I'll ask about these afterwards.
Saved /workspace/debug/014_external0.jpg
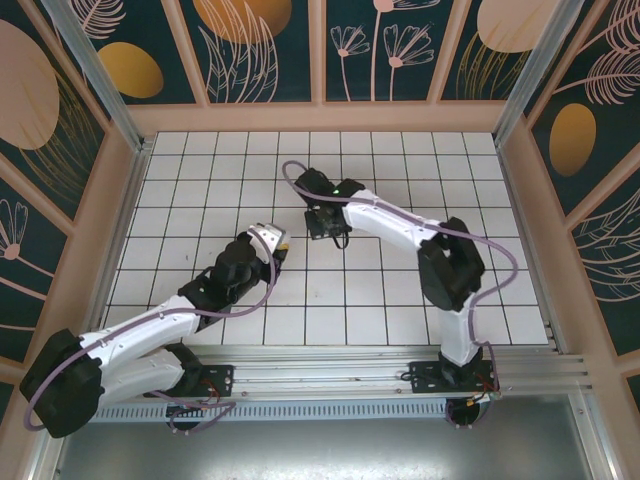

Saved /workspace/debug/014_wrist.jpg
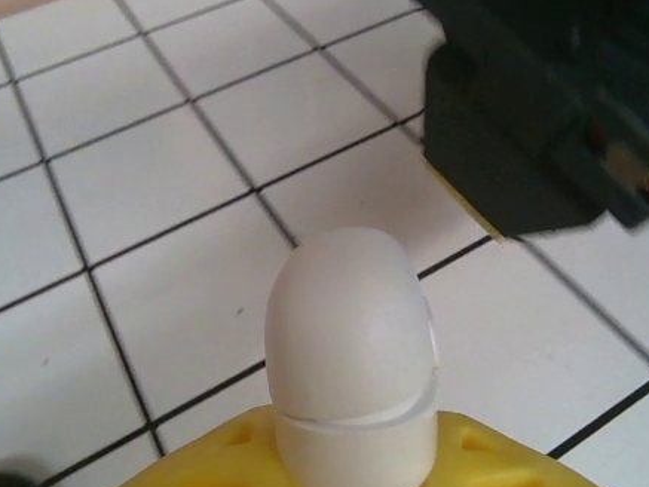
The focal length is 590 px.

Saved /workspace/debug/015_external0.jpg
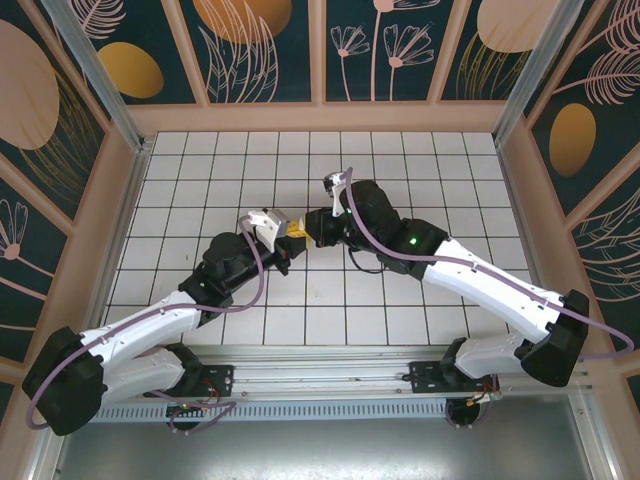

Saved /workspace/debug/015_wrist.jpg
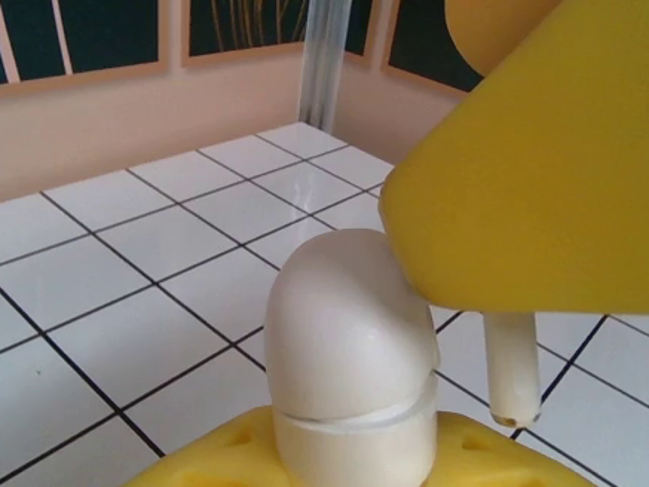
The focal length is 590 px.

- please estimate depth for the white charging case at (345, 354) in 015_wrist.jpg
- 6.4 centimetres
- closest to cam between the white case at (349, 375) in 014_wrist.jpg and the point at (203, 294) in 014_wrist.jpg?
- The white case at (349, 375) in 014_wrist.jpg
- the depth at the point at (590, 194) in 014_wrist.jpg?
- 12.3 centimetres
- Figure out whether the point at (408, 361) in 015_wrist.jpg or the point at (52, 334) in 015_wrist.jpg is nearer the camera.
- The point at (408, 361) in 015_wrist.jpg
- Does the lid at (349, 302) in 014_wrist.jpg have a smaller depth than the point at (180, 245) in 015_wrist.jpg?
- Yes
